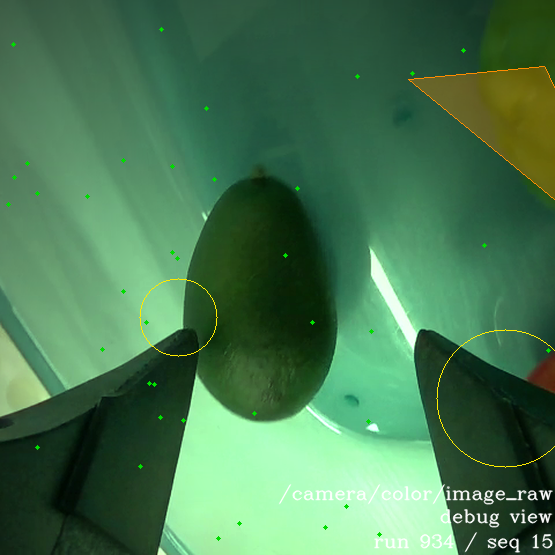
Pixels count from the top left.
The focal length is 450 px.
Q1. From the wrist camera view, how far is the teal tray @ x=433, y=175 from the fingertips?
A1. 7.5 centimeters

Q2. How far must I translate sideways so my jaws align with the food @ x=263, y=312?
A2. left 1.3 centimeters

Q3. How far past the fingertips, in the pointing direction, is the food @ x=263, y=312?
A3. 0.6 centimeters

